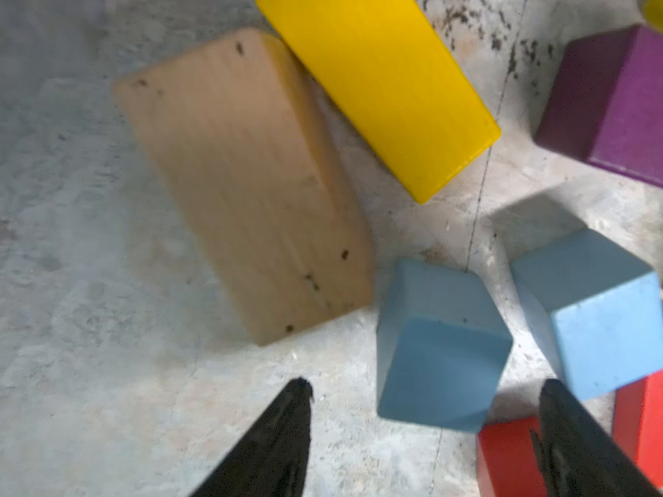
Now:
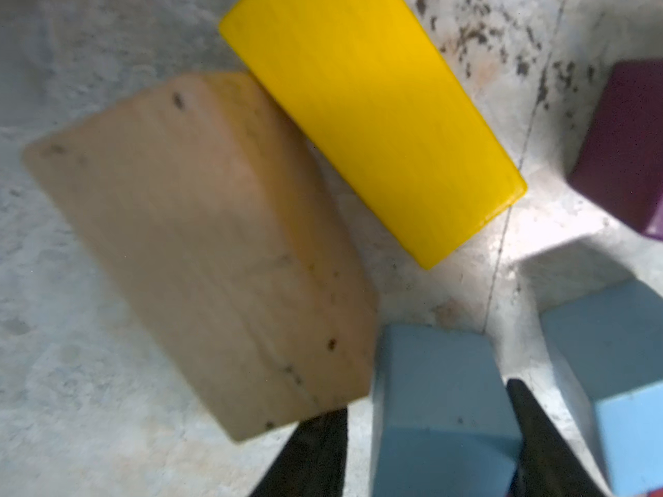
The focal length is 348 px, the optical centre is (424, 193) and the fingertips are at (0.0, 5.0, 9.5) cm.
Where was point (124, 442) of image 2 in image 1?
[138, 379]
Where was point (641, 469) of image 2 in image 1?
[593, 374]
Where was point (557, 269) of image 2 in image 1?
[527, 218]
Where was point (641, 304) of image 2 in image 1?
[592, 244]
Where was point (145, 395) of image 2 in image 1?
[162, 332]
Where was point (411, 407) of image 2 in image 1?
[424, 305]
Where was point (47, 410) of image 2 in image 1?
[69, 346]
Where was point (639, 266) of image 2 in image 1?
[594, 216]
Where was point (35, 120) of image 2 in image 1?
[88, 73]
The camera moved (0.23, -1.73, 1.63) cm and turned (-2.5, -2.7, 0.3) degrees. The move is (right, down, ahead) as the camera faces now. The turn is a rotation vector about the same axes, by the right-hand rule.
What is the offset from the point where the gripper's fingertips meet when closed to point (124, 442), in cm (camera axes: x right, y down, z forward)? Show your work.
Match in image 1: (138, 379)
Lens distortion: small
Without the rotation = (138, 379) rotated by (2.5, 2.7, -0.3) degrees = (171, 355)
Parallax in y = 355 - 442 = -87 px
Pixels from centre = 355 - 193 = 162 px
Depth = (focal length · move down - pixels from centre · move ahead) / parallax = (348 · (-1.73) - 162 · 1.63) / (-87) = (-602.04 - 264.06) / (-87) = -866.1 / (-87) = 10.0 cm
Right of the camera ≈ -8.6 cm
Down from the camera ≈ 6.7 cm
Offset = (right, down, depth) - fingertips = (-8.6, 6.7, 10.0) - (0.0, 5.0, 9.5) = (-8.6, 1.7, 0.5) cm
Between the fingers? no
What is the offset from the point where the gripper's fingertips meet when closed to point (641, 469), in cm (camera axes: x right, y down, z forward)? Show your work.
Match in image 1: (593, 374)
Lens distortion: small
Without the rotation = (593, 374) rotated by (2.5, 2.7, -0.3) degrees = (611, 358)
Parallax in y = 358 - 469 = -111 px
Pixels from centre = 358 - 193 = 165 px
Depth = (focal length · move down - pixels from centre · move ahead) / parallax = (348 · (-1.73) - 165 · 1.63) / (-111) = (-602.04 - 268.95) / (-111) = -870.99 / (-111) = 7.8 cm
Right of the camera ≈ 4.9 cm
Down from the camera ≈ 5.8 cm
Offset = (right, down, depth) - fingertips = (4.9, 5.8, 7.8) - (0.0, 5.0, 9.5) = (4.9, 0.8, -1.7) cm
Between the fingers? maybe
